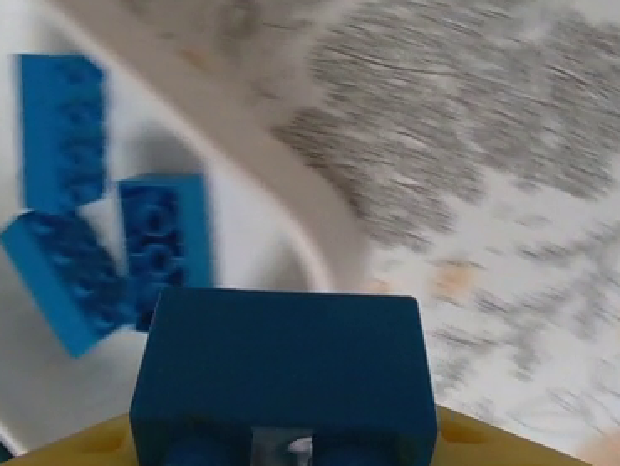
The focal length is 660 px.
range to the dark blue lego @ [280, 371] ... 7.5 cm
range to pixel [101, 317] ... 27.4 cm
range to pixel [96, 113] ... 26.5 cm
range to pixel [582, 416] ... 23.4 cm
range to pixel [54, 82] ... 24.4 cm
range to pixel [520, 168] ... 21.9 cm
